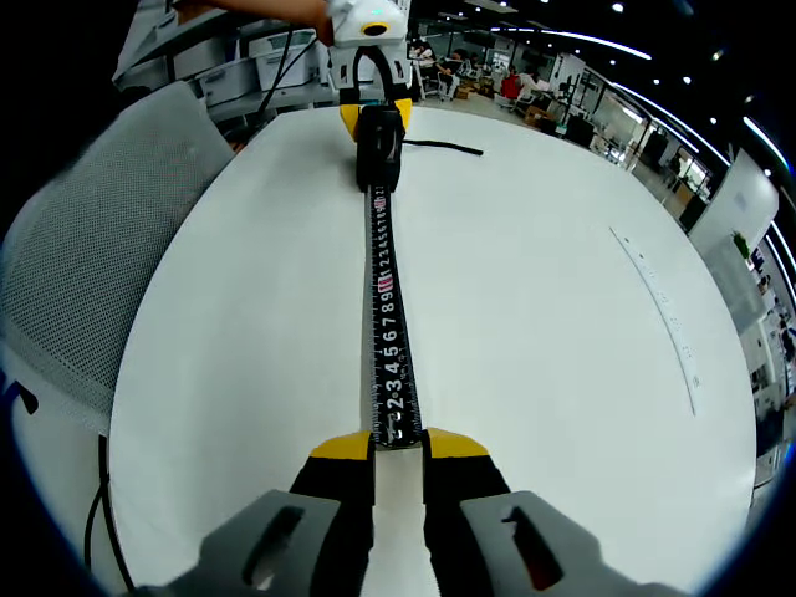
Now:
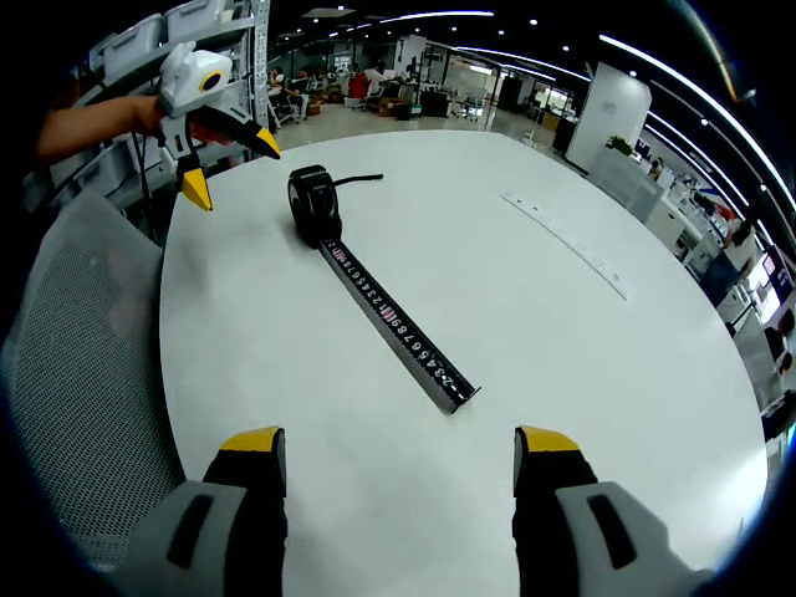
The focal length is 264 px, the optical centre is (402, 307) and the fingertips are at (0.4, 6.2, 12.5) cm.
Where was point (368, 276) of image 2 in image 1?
[390, 234]
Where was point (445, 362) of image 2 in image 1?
[409, 376]
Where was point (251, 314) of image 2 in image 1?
[263, 230]
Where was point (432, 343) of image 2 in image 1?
[408, 343]
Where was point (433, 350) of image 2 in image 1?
[405, 351]
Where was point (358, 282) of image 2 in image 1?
[379, 238]
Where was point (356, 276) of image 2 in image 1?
[381, 230]
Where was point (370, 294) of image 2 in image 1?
[382, 253]
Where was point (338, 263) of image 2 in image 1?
[373, 211]
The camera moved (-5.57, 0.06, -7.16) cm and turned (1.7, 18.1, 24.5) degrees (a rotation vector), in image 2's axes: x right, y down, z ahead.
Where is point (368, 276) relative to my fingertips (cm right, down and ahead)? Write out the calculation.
Same point in image 1: (390, 234)
Lens distortion: small
Without the rotation = (390, 234) rotated by (-1.7, -18.1, -24.5) degrees = (274, 267)
Parallax in x = 274 - 368 = -94 px
Pixels from centre = 274 - 402 = -128 px
Depth = (focal length * move right - pixels from centre * move ahead) / parallax = (264 * (-5.57) - (-128) * (-7.16)) / (-94) = (-1470.48 - 916.48) / (-94) = -2386.96 / (-94) = 25.4 cm
Right of the camera = (x - centre x) * depth / focal length = (368 - 402) * 25.4 / 264 = -3.3 cm
Down from the camera = (y - centre y) * depth / focal length = (276 - 307) * 25.4 / 264 = -3.0 cm
Offset = (right, down, depth) - fingertips = (-3.3, -3.0, 25.4) - (0.4, 6.2, 12.5) = (-3.7, -9.2, 12.9) cm
Between the fingers? no
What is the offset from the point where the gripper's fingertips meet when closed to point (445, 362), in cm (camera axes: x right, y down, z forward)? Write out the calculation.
Same point in image 1: (409, 376)
Lens distortion: small
Without the rotation = (409, 376) rotated by (-1.7, -18.1, -24.5) degrees = (357, 395)
Parallax in x = 357 - 445 = -88 px
Pixels from centre = 357 - 402 = -45 px
Depth = (focal length * move right - pixels from centre * move ahead) / parallax = (264 * (-5.57) - (-45) * (-7.16)) / (-88) = (-1470.48 - 322.2) / (-88) = -1792.68 / (-88) = 20.4 cm
Right of the camera ~ 3.4 cm
Down from the camera ~ 4.4 cm
Offset = (right, down, depth) - fingertips = (3.4, 4.4, 20.4) - (0.4, 6.2, 12.5) = (3.0, -1.8, 7.9) cm
Between the fingers? no
